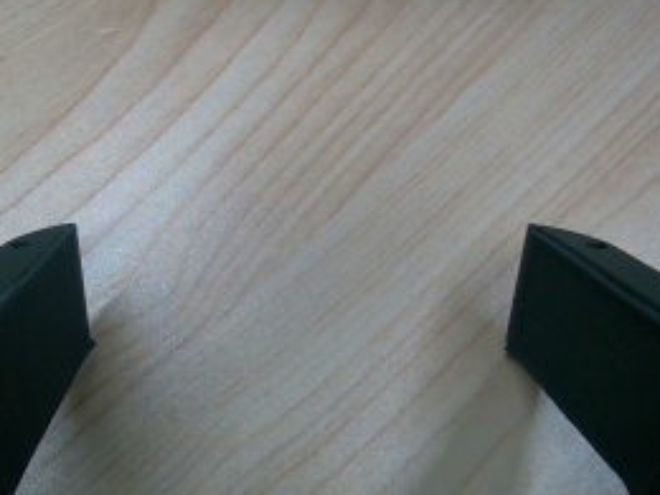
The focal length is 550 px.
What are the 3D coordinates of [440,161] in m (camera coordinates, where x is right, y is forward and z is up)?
(0.024, 0.125, 0.019)

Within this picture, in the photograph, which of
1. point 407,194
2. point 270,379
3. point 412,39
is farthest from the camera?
point 412,39

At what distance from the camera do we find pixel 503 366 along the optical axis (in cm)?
10.7

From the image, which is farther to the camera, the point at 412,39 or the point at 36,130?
the point at 412,39

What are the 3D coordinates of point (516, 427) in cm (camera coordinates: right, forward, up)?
(3.2, 10.2, -3.2)

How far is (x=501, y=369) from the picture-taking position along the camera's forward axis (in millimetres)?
107

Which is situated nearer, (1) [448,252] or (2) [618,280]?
(2) [618,280]

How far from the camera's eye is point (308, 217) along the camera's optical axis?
0.12 m

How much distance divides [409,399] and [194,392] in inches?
1.53

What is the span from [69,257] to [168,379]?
1.17 inches

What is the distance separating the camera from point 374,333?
106 millimetres

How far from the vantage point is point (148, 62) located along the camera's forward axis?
128 mm

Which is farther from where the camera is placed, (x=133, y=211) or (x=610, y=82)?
(x=610, y=82)

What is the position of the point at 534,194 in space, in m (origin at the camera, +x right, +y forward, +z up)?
(0.043, 0.124, 0.011)

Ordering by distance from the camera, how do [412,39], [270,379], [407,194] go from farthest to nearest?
[412,39] → [407,194] → [270,379]

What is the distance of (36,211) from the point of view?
107mm

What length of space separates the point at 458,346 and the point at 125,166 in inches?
3.04

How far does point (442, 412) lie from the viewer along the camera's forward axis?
101mm

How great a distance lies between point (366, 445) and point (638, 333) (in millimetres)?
47

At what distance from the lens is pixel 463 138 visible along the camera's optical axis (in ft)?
0.42

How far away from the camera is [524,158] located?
0.420ft

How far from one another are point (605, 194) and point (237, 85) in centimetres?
8.4

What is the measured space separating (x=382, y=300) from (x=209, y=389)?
37 mm
